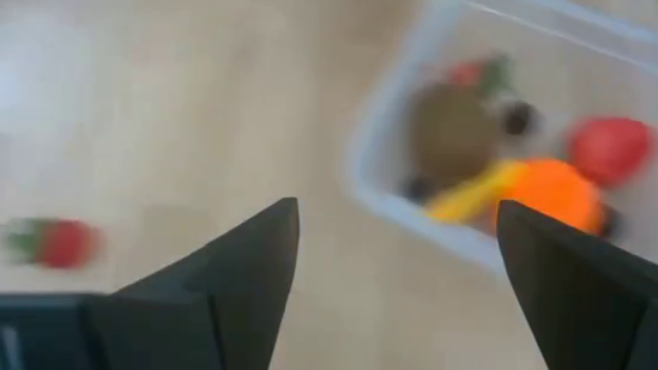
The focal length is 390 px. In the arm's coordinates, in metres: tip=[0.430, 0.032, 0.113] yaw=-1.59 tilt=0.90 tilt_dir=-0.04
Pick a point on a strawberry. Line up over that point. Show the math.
Strawberry: pixel (52, 242)
Going straight down, the gripper lands at: (372, 313)
Gap right in the picture ~ -0.189 m
Gap up in the picture ~ 0.035 m
Picture right, in the arm's axes = (cos(yaw), sin(yaw)) = (cos(-1.59), sin(-1.59)) = (-0.019, -1.000)
Picture up, in the arm's axes = (-sin(yaw), cos(yaw)) = (1.000, -0.019)
Move = gap right * picture right + gap up * picture up = -0.189 * (-0.019, -1.000) + 0.035 * (1.000, -0.019) = (0.039, 0.188) m
New position = tip + move = (0.430, 0.032) + (0.039, 0.188) = (0.469, 0.220) m
Distance to move = sqrt(0.039**2 + 0.188**2) = 0.192 m
Lined up already (within 0.02 m)? 0.192 >= 0.02, so no
